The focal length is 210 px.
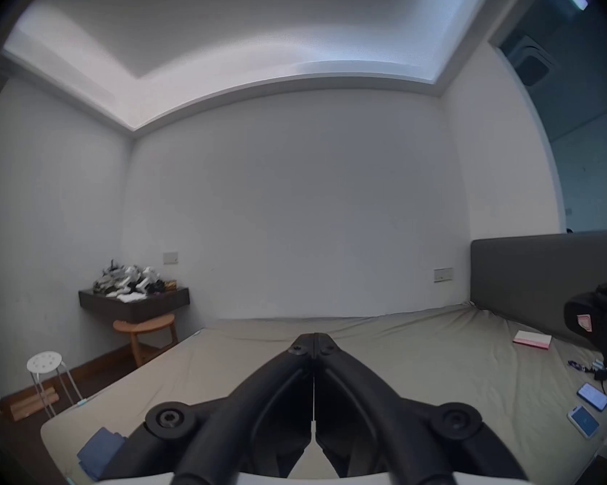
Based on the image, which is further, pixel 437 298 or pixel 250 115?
pixel 250 115

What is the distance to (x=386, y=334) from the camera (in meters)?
1.018

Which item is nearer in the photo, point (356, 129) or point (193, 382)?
point (193, 382)

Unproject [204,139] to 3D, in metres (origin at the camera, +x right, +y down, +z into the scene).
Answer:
(-0.883, -0.909, 1.541)

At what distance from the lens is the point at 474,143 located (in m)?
1.066

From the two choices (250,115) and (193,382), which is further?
(250,115)

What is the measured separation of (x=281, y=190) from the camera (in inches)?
56.93

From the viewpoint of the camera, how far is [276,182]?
1.452m

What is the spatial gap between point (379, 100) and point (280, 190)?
1.142 m

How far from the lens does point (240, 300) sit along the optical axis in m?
1.453

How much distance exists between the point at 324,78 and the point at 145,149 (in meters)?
1.910

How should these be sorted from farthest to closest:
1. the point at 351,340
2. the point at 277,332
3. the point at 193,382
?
the point at 277,332 > the point at 351,340 > the point at 193,382

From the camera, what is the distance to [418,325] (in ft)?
3.440

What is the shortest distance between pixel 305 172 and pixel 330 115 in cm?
54.1

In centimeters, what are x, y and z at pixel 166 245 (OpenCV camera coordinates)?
(-120.5, 2.1, 154.8)

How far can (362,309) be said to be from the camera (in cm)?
135.2

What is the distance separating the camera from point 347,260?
137.8 cm

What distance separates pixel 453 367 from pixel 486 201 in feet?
3.835

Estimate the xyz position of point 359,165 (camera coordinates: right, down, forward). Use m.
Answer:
(0.403, -0.561, 1.391)

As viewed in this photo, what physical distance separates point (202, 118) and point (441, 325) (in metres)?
2.491

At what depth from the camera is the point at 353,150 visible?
55.11 inches

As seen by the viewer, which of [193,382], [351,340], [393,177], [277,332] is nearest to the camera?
[193,382]

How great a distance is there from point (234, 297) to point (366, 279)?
977mm
